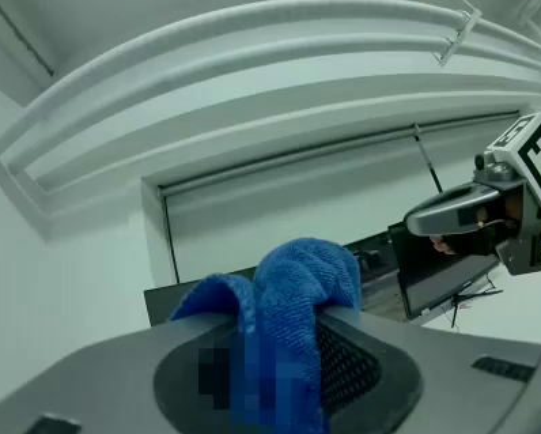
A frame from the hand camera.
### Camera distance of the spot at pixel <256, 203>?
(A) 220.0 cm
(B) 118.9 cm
(B)

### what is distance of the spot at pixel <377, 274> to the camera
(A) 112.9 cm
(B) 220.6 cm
(A)

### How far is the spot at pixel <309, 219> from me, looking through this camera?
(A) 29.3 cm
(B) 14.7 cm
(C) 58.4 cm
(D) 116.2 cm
(D)

